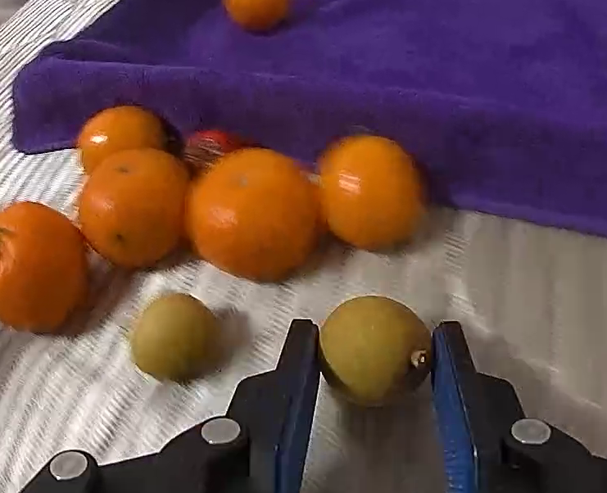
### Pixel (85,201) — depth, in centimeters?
~15.2 cm

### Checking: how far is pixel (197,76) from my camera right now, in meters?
~0.169 m

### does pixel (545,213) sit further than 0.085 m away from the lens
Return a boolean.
true

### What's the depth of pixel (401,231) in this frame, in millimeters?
~146 mm

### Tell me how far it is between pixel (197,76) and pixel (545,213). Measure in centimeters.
~12.7 cm

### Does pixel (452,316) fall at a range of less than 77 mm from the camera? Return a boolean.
false

